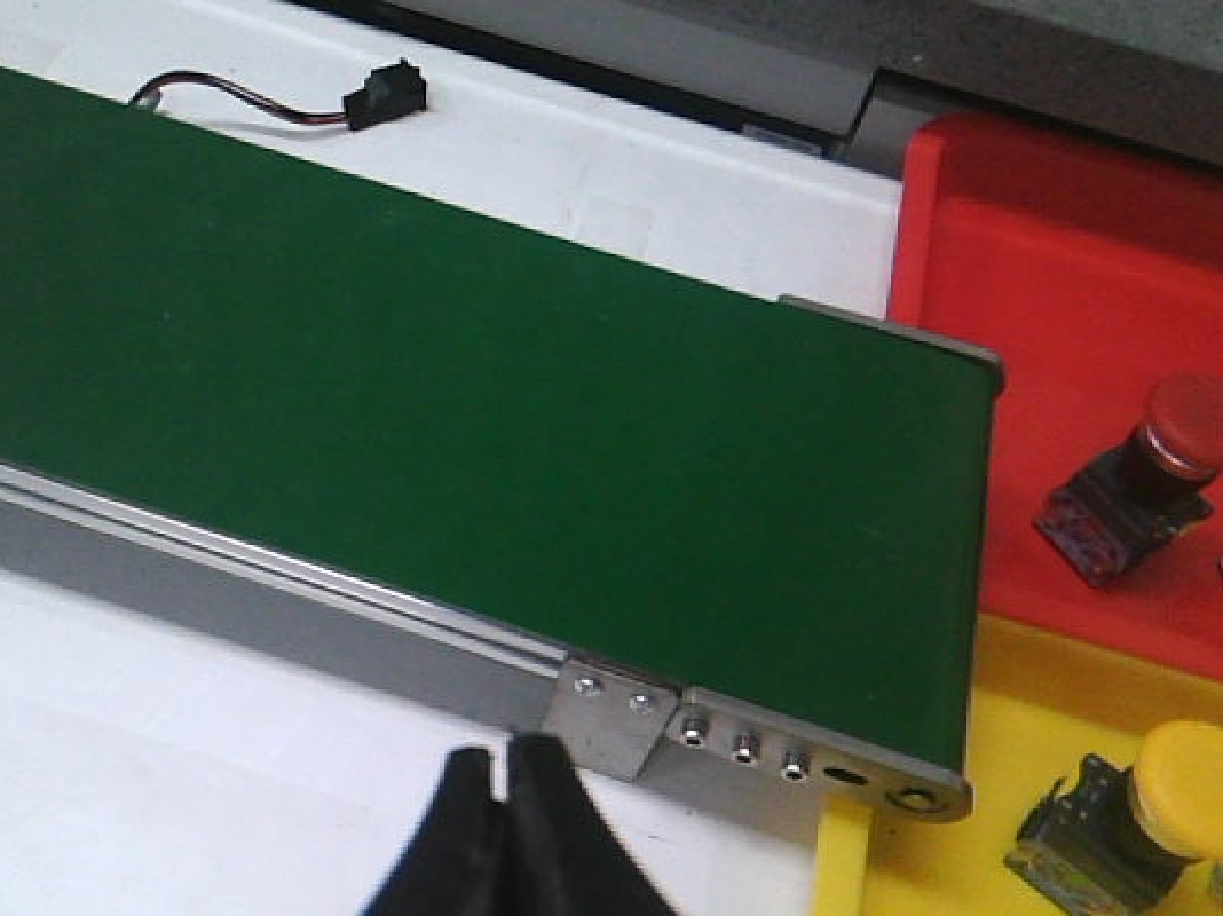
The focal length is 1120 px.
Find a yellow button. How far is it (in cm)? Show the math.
Location: (1185, 761)
Endpoints: (1184, 720), (1184, 853)
Size in the image = 853 − 720 = 133 px
True size ≈ 3.6 cm
Depth = focal length × true size ÷ size in the image = 1120 × 3.6 ÷ 133 = 30.3 cm
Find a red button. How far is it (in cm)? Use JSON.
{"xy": [1192, 406], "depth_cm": 36.6}
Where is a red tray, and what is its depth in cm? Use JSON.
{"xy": [1079, 257], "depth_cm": 51.0}
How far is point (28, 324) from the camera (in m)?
0.347
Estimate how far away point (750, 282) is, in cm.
47.8
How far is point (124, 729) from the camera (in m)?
0.357
